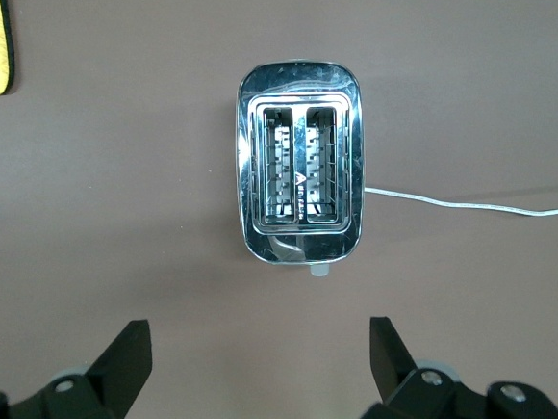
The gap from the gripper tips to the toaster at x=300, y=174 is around 300 millimetres.
